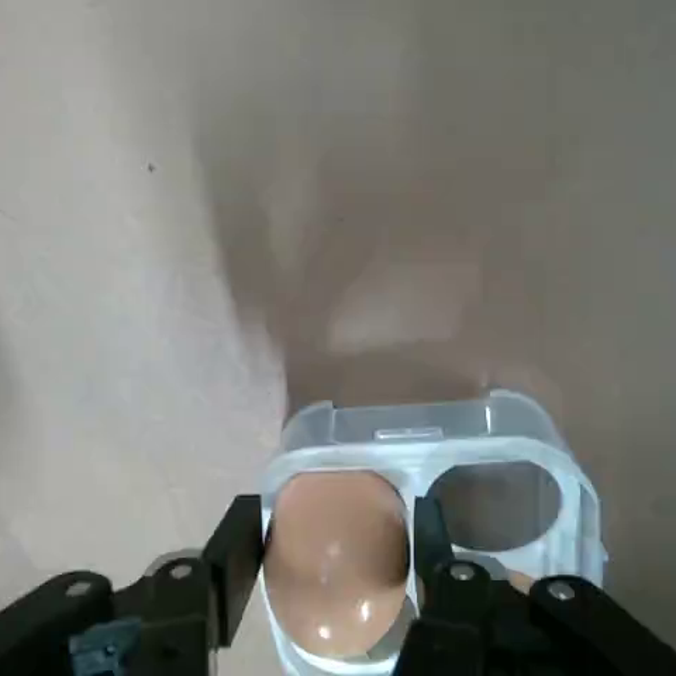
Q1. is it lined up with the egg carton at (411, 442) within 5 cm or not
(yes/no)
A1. yes

